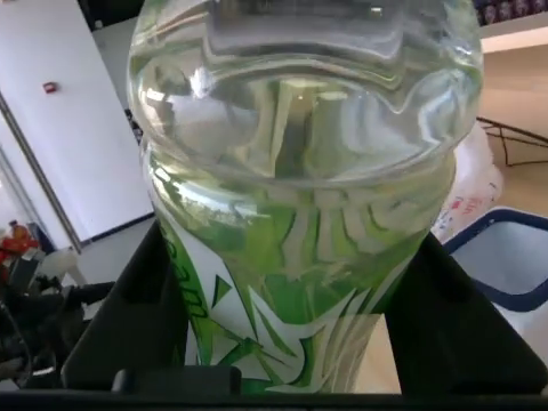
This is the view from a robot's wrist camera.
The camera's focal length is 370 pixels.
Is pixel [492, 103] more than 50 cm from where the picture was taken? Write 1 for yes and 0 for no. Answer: 1
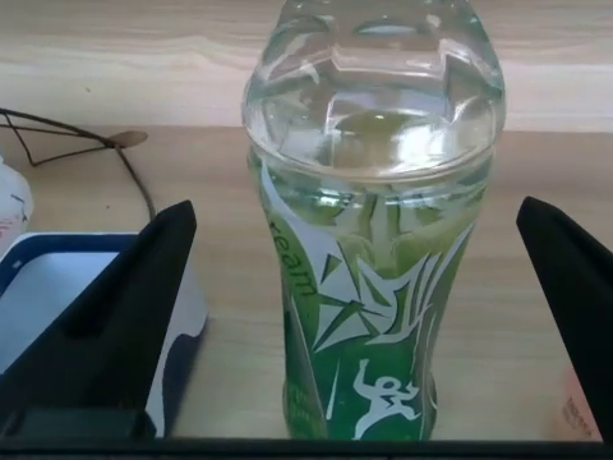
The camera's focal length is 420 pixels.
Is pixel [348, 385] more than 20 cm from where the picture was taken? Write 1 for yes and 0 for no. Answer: 0
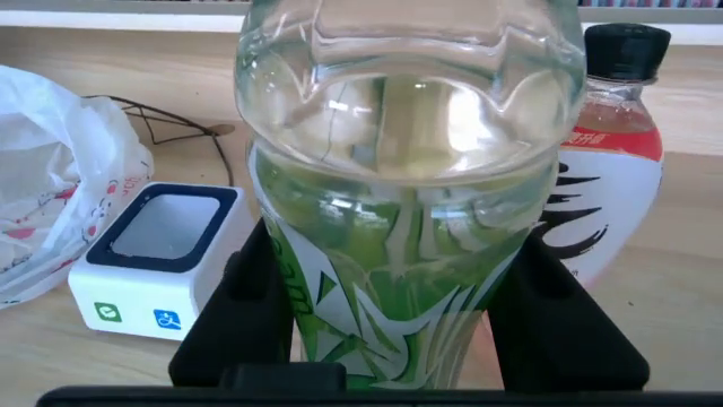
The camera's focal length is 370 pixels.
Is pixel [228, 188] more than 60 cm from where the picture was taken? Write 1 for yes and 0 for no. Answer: 0
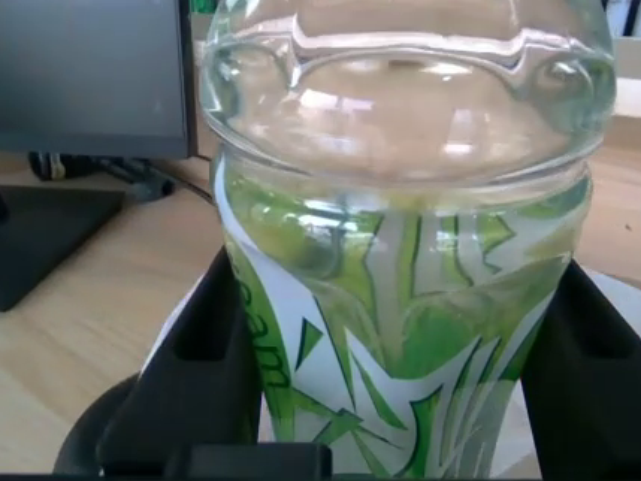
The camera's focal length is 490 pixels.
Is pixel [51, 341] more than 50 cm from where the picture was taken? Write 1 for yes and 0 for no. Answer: 0
